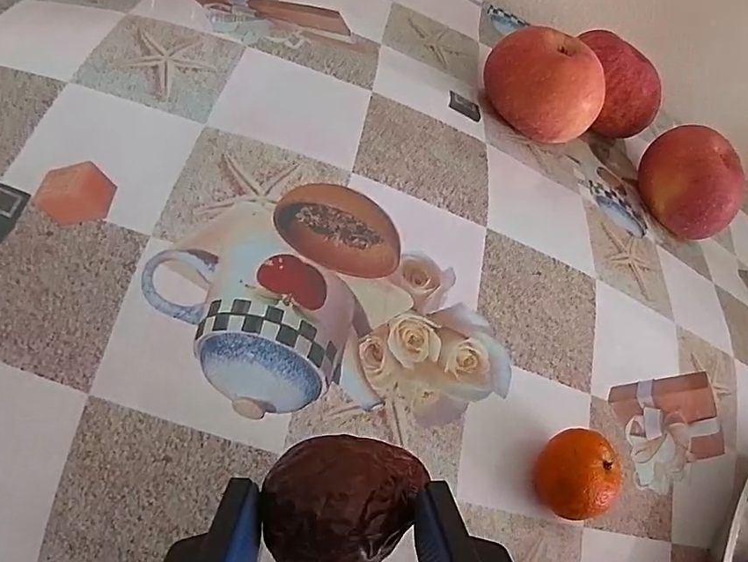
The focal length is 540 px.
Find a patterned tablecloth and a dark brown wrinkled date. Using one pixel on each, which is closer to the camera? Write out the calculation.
Patterned tablecloth: at (15, 366), depth ≈ 15.3 cm
Dark brown wrinkled date: at (342, 511), depth ≈ 10.8 cm
Compare the depths: 10.8 < 15.3
Closer: dark brown wrinkled date
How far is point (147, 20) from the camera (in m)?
0.222
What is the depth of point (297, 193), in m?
0.210
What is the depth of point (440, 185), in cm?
23.6
